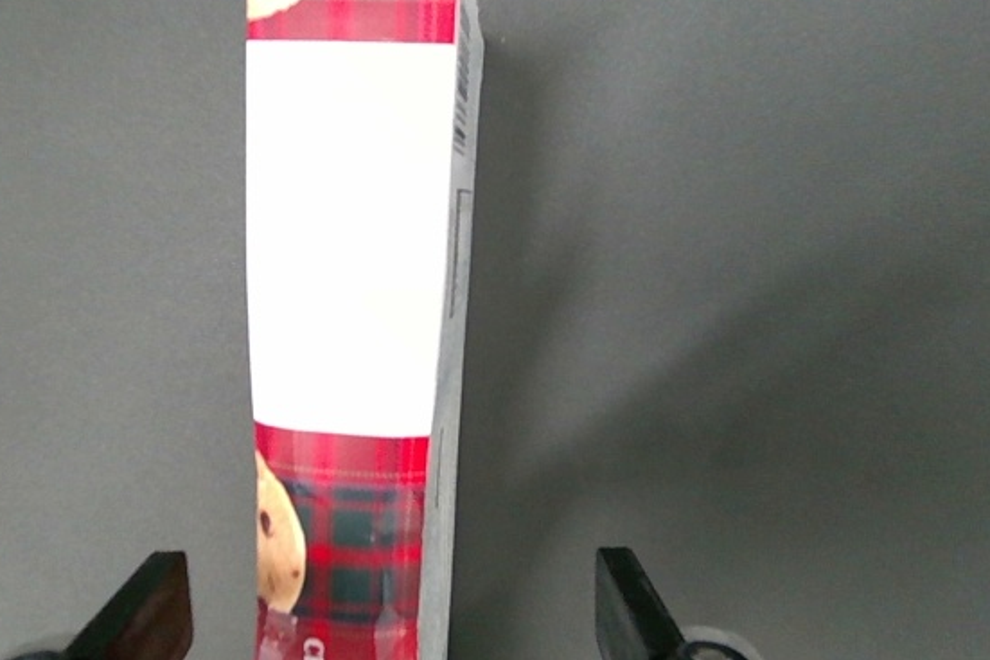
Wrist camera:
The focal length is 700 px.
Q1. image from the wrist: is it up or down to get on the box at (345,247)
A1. Up.

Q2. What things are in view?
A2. A long box with a red plaid design, a blank white panel and a cookie picture, on a dark grey surface, with two dark gripper fingers at the bottom edge.

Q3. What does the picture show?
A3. It shows a narrow box with red plaid and white on its face and a barcode on its side, resting on a plain dark grey surface, with the tips of a gripper below.

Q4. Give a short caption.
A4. A red plaid box with a cookie picture and a blank white panel on a grey surface, seen from above a gripper.

